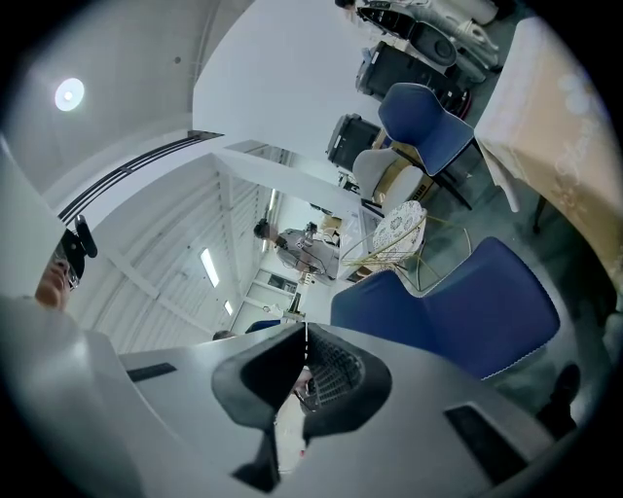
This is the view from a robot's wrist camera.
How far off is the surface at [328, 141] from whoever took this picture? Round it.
181cm.
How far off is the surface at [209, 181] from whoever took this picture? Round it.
183cm.
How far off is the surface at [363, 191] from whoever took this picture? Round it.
120cm.
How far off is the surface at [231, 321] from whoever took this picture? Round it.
410cm.
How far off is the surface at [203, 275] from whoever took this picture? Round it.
263cm.
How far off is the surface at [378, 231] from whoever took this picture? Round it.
96cm.
